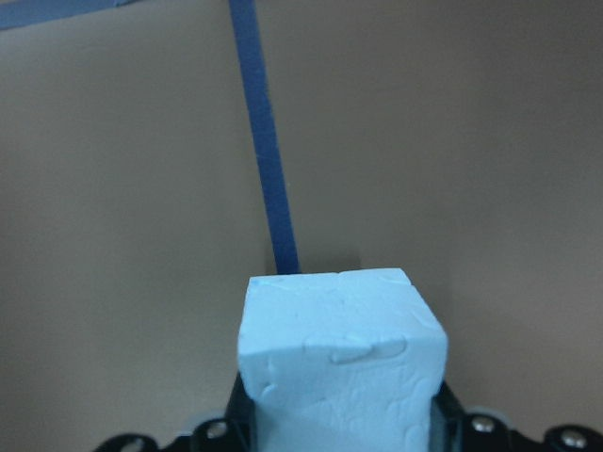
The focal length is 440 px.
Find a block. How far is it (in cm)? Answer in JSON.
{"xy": [342, 350], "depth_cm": 12.0}
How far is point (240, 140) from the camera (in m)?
0.18
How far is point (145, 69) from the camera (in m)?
0.18
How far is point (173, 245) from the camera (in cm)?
19.2
